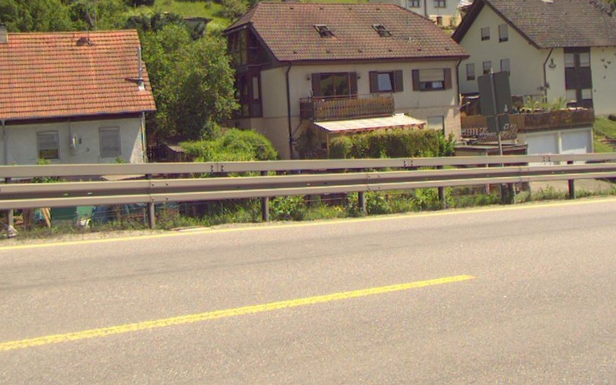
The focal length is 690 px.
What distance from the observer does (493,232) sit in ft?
32.0

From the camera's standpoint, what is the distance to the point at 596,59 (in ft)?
191

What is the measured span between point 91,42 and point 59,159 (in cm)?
94

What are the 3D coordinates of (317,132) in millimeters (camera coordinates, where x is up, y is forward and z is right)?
(3206, 38079, 474)

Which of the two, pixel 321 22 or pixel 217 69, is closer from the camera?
pixel 217 69

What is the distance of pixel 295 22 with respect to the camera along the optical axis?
39.4 m

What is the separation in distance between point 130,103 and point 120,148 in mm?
2306

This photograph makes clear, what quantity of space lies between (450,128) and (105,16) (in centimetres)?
3890

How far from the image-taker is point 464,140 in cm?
4176

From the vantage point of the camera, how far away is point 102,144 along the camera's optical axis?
546 centimetres

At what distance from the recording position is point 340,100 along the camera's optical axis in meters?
36.8

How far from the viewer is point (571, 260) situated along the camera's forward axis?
314 inches

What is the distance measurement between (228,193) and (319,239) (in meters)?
2.00

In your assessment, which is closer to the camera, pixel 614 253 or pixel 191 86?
pixel 614 253

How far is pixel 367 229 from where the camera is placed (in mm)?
9602

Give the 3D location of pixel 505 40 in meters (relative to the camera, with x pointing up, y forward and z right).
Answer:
(12.05, 57.40, 16.09)

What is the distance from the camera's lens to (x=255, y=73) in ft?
128

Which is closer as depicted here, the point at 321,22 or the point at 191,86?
the point at 191,86

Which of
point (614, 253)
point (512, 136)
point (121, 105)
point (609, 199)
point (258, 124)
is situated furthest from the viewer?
point (512, 136)

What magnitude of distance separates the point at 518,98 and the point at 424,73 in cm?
967

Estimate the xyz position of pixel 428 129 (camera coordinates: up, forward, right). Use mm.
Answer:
(3210, 36699, 6238)

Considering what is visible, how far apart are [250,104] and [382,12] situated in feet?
35.8

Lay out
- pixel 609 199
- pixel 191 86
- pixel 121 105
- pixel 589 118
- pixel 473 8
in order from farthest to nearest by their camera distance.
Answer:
pixel 473 8 → pixel 589 118 → pixel 191 86 → pixel 121 105 → pixel 609 199
